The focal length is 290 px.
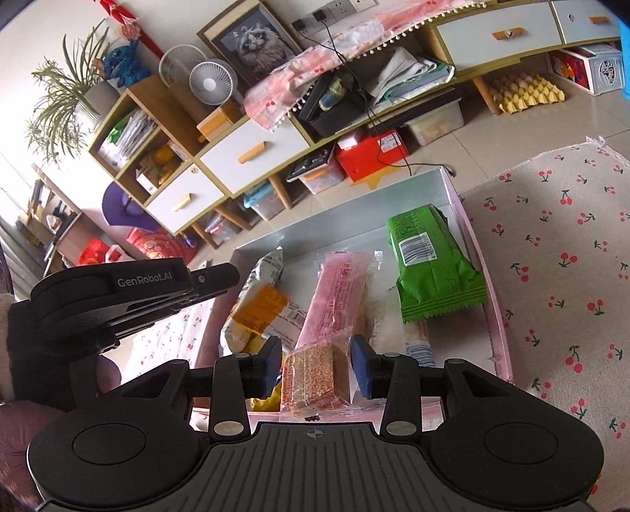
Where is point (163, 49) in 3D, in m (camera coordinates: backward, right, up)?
(-0.829, -0.627, 0.913)

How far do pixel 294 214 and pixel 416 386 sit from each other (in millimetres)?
1068

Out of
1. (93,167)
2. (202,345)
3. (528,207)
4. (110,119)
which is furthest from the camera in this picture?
(93,167)

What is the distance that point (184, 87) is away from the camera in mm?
857

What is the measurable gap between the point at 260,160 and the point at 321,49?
0.434 meters

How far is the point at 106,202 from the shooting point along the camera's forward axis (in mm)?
1104

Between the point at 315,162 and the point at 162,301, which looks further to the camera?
the point at 315,162

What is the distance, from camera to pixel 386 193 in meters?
0.261

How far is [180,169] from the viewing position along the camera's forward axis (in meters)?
0.979

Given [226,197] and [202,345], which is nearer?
[202,345]

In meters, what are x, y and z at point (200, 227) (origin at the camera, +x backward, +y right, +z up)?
(-1.245, -0.521, 0.197)

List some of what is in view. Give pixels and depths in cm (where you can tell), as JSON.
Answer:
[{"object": "orange-labelled pack", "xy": [258, 311], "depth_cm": 24.6}, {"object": "green pack", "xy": [431, 260], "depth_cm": 16.9}, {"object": "pink pack", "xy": [339, 292], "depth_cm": 20.6}, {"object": "pink box", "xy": [497, 315], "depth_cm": 13.6}, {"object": "clear-wrapped brown cracker", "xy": [315, 376]}]

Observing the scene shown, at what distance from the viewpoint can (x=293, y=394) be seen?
0.498 feet

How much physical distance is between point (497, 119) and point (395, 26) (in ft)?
1.514

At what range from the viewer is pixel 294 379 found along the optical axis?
15.9cm

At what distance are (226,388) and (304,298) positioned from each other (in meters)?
0.219

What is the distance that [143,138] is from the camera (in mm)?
867

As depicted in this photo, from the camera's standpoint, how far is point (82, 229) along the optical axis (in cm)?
149.9
